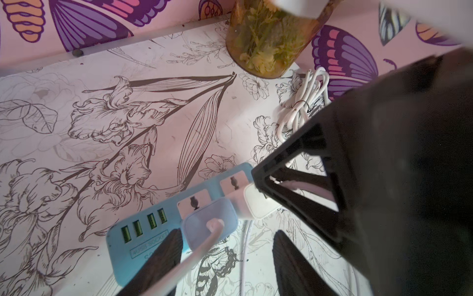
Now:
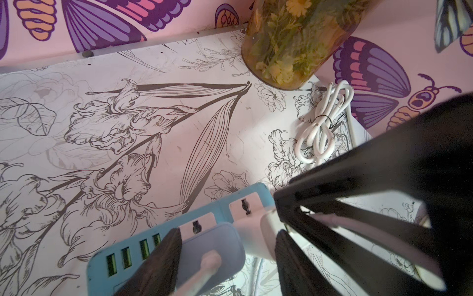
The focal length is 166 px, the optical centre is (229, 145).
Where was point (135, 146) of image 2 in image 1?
[134, 138]
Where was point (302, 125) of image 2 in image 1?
[283, 110]
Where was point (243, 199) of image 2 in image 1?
[232, 177]
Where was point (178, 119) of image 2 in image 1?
[170, 111]
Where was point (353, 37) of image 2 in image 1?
[328, 25]
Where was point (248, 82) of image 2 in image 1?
[233, 73]
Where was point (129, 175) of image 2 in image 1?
[131, 163]
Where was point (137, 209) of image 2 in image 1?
[141, 191]
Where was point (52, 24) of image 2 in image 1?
[41, 26]
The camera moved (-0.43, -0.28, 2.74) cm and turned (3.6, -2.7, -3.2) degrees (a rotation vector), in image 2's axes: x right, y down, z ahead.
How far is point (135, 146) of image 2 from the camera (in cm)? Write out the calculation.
In image 1: (134, 138)
Lens distortion: small
Without the rotation = (134, 138) rotated by (-3.6, 2.7, 3.2) degrees = (144, 144)
Disparity in x = 144 - 135 = 9 px, too small to triangulate
Depth ≈ 18.6 cm
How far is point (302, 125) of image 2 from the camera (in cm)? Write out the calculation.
In image 1: (283, 110)
Lens distortion: small
Without the rotation = (283, 110) rotated by (-3.6, 2.7, 3.2) degrees = (293, 124)
Disparity in x = 293 - 302 = -9 px, too small to triangulate
Depth ≈ 27.9 cm
